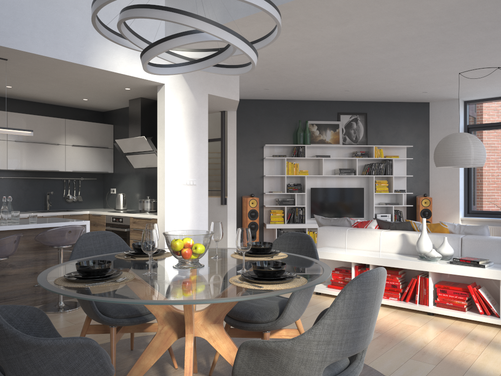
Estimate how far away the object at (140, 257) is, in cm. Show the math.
Endpoints: (115, 257), (171, 255)
Physical size ~ 36.0 cm
Apparent size = sqrt((171 - 115)**2 + (257 - 255)**2) = 56 px
Focal length ~ 430 px
Depth = focal length * physical size / apparent size = 430 * 36.0 / 56 = 276.4 cm
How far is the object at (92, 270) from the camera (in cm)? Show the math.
Endpoints: (65, 274), (121, 271)
Physical size ~ 26.1 cm
Apparent size = sqrt((121 - 65)**2 + (274 - 271)**2) = 56 px
Depth = focal length * physical size / apparent size = 430 * 26.1 / 56 = 200.4 cm
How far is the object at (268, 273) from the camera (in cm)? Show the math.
Endpoints: (241, 274), (296, 274)
Physical size ~ 25.4 cm
Apparent size = 296 - 241 = 55 px
Depth = focal length * physical size / apparent size = 430 * 25.4 / 55 = 198.6 cm
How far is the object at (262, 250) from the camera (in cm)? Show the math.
Endpoints: (246, 251), (280, 251)
Physical size ~ 21.3 cm
Apparent size = 280 - 246 = 34 px
Depth = focal length * physical size / apparent size = 430 * 21.3 / 34 = 269.4 cm
